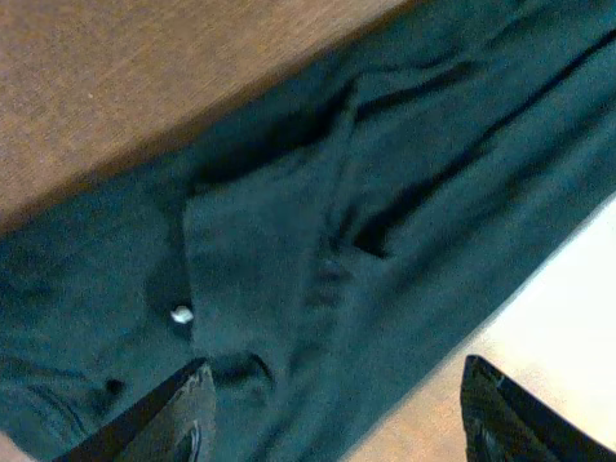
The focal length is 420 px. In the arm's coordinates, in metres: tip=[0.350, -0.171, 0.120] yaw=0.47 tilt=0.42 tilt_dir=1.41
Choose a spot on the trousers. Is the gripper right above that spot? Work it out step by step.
Trousers: pixel (315, 230)
Going straight down, the gripper lands at: (279, 274)
Gap right in the picture ≈ 0.018 m
Gap up in the picture ≈ 0.021 m
Picture right, in the arm's axes = (cos(yaw), sin(yaw)) = (cos(0.47), sin(0.47)) = (0.892, 0.453)
Picture up, in the arm's axes = (-sin(yaw), cos(yaw)) = (-0.453, 0.892)
Move = gap right × picture right + gap up × picture up = 0.018 × (0.892, 0.453) + 0.021 × (-0.453, 0.892) = (0.007, 0.027) m
Target = tip + move = (0.350, -0.171) + (0.007, 0.027) = (0.357, -0.144) m
Distance to move = √(0.007² + 0.027²) = 0.028 m
Lined up (within 0.02 m)? 0.028 ≥ 0.02, so no
